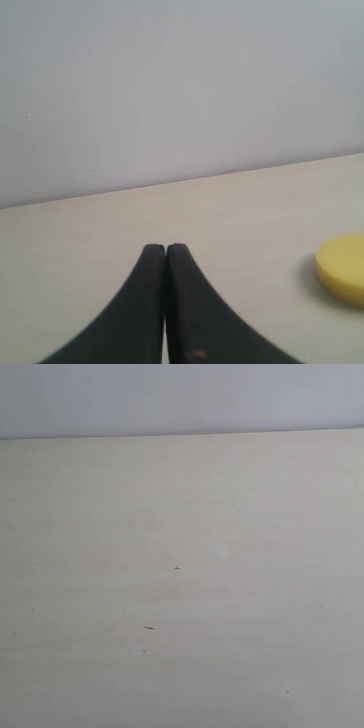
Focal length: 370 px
Prompt: How far is the flat yellow disc at pixel (363, 270) from me, looking through this camera?
Response: Seen from the camera, the flat yellow disc at pixel (363, 270) lies at a depth of 0.394 meters.

Prompt: In the actual world, point (37, 26) is how far from the flat yellow disc at pixel (363, 270)?
Response: Point (37, 26) and the flat yellow disc at pixel (363, 270) are 0.563 meters apart.

Prompt: Between point (37, 26) and point (15, 268), which is at greater depth?
Response: In terms of distance to the camera, between point (37, 26) and point (15, 268) the larger belongs to point (37, 26).

Prompt: Depth check: which is nearer the camera, point (333, 238) or point (171, 266)?
Response: Comparing how far point (333, 238) and point (171, 266) are from the camera, the nearer is point (171, 266).

Prompt: Find the depth of point (341, 153).
Response: In this image, the depth of point (341, 153) is roughly 0.769 meters.

Prompt: Where along the depth axis is point (245, 47), counting from the camera?
Response: Relative to the camera, point (245, 47) sits at a depth of 0.647 meters.

